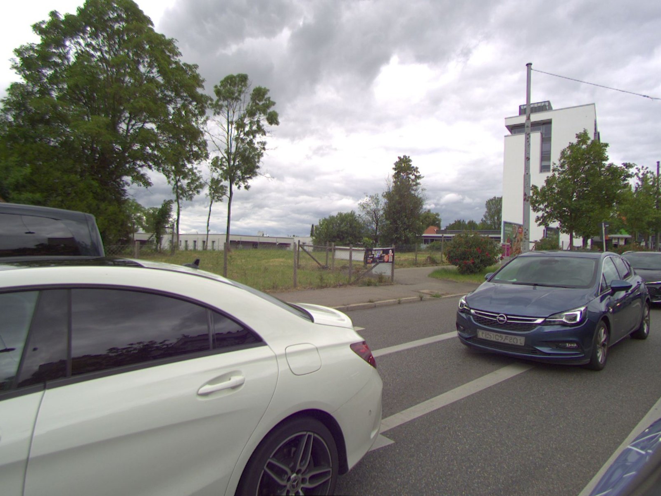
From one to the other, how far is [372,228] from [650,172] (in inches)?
1252

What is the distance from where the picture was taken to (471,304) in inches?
226

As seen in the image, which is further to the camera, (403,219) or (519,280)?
(403,219)

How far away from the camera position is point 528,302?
17.3 ft

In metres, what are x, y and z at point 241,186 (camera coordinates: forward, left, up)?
(32.16, 7.05, 4.71)

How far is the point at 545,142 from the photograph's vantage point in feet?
241

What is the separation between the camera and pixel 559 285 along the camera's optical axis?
5972 mm

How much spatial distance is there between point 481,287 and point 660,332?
13.0 ft

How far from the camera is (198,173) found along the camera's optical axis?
36.7 m

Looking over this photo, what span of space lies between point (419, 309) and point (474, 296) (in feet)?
12.8

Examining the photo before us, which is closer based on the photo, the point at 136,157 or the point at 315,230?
the point at 136,157

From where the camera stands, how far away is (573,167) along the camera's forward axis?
2696cm

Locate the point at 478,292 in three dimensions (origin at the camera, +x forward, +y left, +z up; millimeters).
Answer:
(5939, -2094, -604)

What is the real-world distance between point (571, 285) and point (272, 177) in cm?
2996

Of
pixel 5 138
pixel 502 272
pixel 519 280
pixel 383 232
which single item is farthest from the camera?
pixel 383 232

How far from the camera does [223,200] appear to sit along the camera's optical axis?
4056cm

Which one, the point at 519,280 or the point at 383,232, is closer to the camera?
the point at 519,280

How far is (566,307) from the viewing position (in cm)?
509

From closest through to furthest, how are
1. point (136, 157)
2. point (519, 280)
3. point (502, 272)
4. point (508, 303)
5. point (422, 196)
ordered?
point (508, 303)
point (519, 280)
point (502, 272)
point (136, 157)
point (422, 196)

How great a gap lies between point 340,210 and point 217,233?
1870 centimetres

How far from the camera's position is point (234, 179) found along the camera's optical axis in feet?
104

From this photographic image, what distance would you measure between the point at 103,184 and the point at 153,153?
4457 millimetres

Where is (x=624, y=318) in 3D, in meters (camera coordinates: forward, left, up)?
(5.83, -4.02, -0.93)
